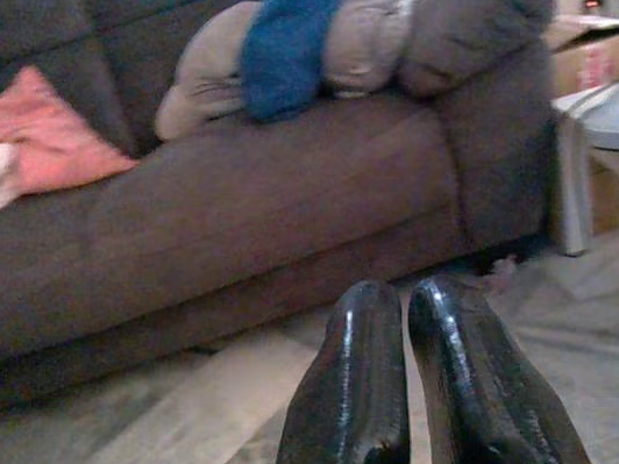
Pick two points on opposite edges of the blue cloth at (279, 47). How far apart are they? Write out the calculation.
Physical size ≈ 14.6 cm
Endpoints: (245, 38), (322, 59)
Size in the image = √((322 - 245)² + (59 - 38)²) = 80 px
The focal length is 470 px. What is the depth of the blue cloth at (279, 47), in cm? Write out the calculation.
Distance from the camera = focal length · physical size / size in the image = 470 · 14.6 / 80 = 85.8 cm
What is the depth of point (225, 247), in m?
0.88
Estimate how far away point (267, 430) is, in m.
0.88
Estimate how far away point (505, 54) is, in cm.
81.3
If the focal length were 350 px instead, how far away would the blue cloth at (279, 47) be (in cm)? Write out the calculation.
Distance from the camera = focal length · physical size / size in the image = 350 · 14.6 / 80 = 63.9 cm
